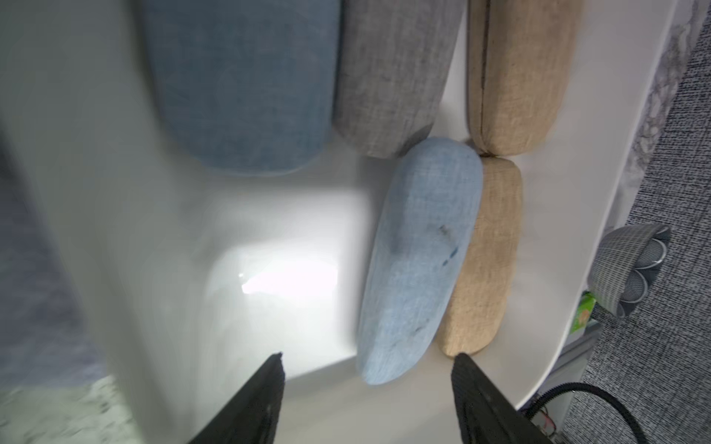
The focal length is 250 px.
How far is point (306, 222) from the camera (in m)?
0.13
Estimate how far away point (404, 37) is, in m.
0.09
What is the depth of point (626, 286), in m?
0.32
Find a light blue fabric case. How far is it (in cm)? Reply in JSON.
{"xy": [430, 208], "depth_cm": 12.3}
